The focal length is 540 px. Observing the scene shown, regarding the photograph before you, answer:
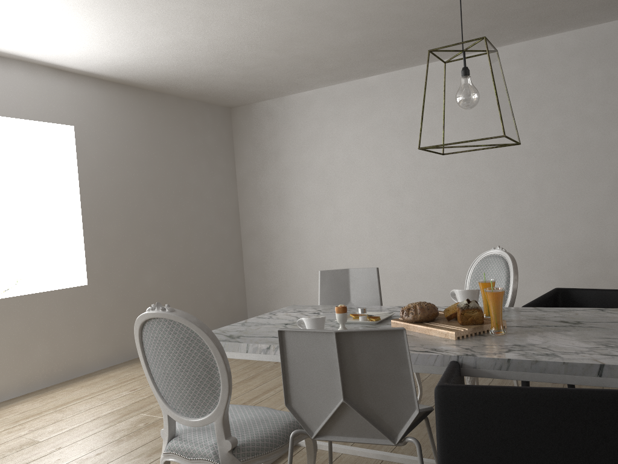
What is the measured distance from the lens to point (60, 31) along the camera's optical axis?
3.41m

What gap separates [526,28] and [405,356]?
3.53 meters

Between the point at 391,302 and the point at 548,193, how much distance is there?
169cm

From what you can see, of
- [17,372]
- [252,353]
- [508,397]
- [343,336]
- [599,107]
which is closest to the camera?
[508,397]

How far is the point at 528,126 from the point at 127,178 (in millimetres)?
3411

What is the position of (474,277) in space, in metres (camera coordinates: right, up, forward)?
(0.90, -0.25, 2.90)

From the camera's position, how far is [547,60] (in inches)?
169

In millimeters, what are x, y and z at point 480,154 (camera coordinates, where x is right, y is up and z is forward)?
(1477, 662, 4603)

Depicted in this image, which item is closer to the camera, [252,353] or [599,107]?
[252,353]

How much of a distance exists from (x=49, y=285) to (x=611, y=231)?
4504 millimetres

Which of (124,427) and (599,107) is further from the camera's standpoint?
(599,107)

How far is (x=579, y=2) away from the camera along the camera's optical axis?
143 inches

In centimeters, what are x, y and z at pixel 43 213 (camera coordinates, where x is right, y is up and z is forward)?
(-218, 15, 440)

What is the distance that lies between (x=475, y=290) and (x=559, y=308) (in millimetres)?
354

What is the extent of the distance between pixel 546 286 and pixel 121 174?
369 centimetres

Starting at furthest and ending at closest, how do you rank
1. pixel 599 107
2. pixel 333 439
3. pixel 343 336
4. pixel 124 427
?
pixel 599 107, pixel 124 427, pixel 333 439, pixel 343 336

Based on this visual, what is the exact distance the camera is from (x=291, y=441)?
155cm

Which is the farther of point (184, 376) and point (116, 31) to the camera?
point (116, 31)

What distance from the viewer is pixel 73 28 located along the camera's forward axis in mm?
3379

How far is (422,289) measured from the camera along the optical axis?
4.93 meters

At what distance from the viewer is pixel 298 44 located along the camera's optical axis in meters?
4.01

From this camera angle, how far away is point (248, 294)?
235 inches

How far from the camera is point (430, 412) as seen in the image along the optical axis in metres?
1.63
